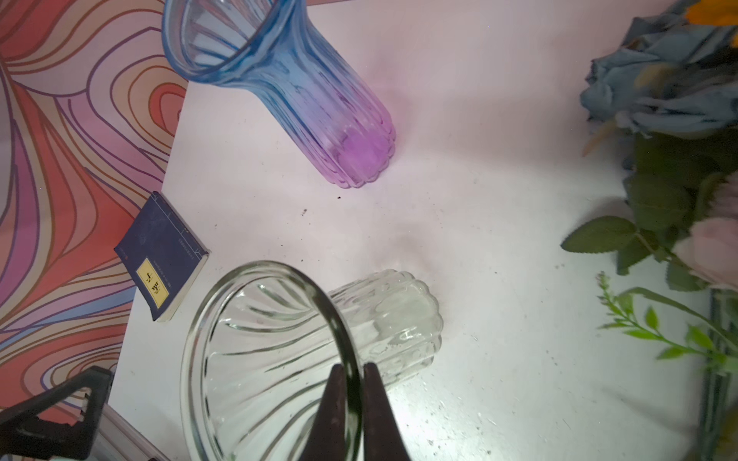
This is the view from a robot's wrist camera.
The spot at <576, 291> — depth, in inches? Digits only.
9.6
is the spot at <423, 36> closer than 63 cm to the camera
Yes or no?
Yes
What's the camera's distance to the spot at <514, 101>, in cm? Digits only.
28.3
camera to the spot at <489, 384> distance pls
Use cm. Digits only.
26.0
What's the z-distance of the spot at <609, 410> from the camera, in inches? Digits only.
8.9
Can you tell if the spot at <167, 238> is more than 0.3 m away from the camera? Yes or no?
Yes
